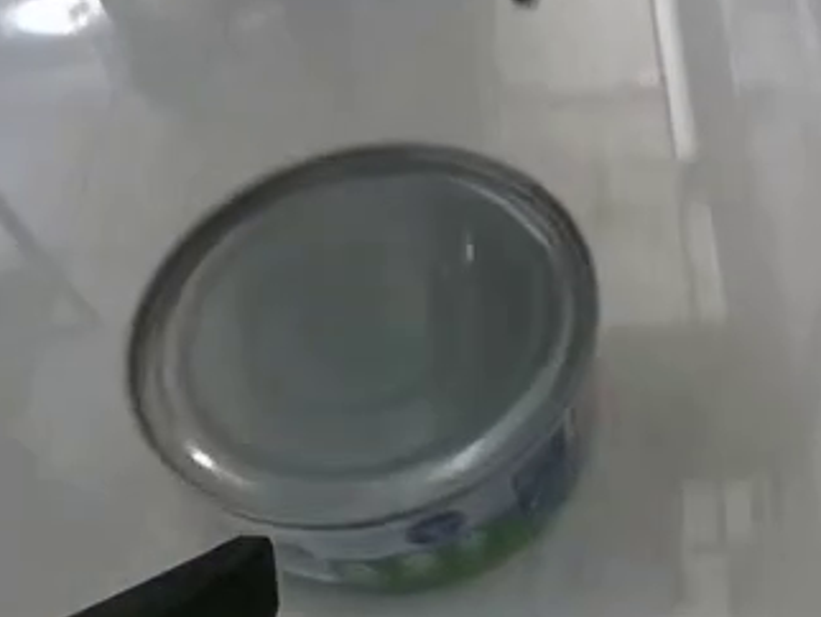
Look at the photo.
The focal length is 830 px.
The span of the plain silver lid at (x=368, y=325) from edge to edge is 8.0 cm.
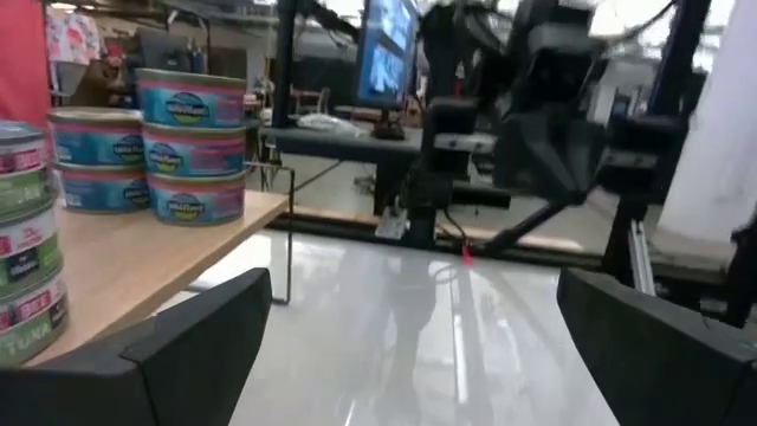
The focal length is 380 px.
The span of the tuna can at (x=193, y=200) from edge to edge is 4.0 cm.
